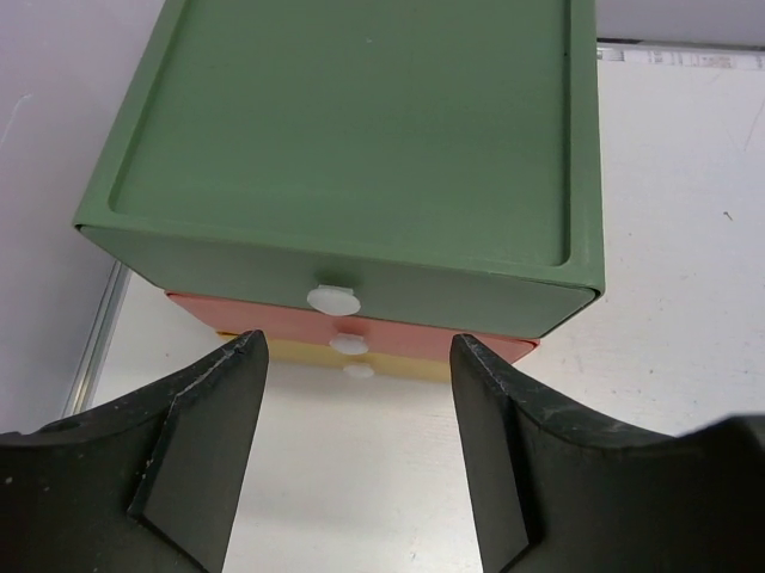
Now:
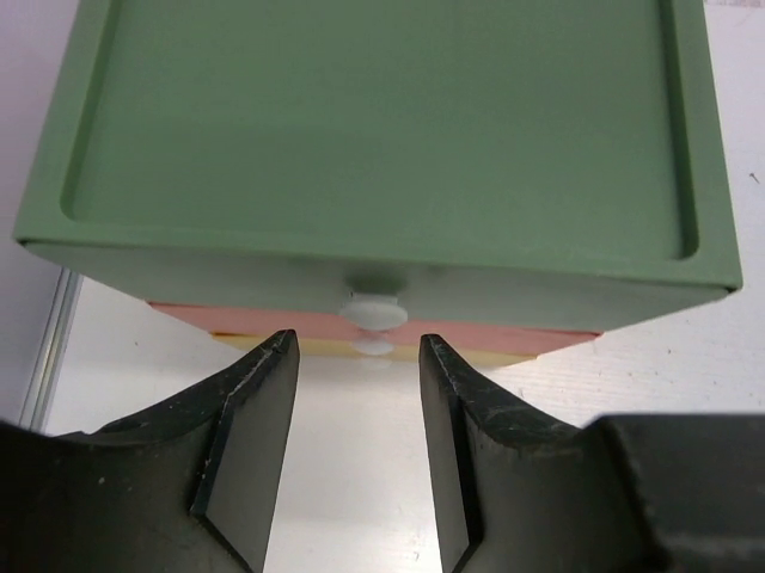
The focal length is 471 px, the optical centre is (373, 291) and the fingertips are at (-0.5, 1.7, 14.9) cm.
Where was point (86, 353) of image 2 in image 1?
[122, 365]
